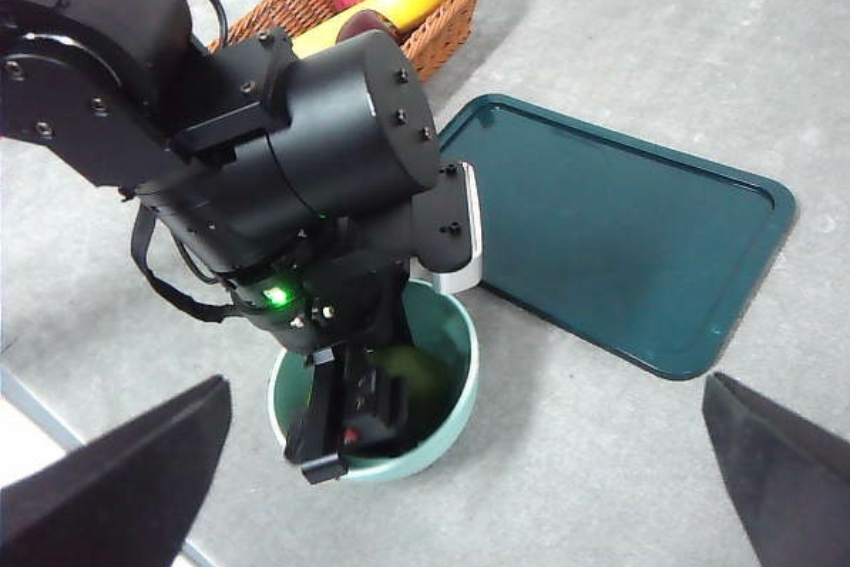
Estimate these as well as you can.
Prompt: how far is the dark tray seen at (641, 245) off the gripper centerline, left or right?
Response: That's 11.6cm to the right.

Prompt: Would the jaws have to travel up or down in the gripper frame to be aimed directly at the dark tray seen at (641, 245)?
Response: It's down.

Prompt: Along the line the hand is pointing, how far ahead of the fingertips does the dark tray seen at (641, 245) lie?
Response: That'd be 29.3cm.

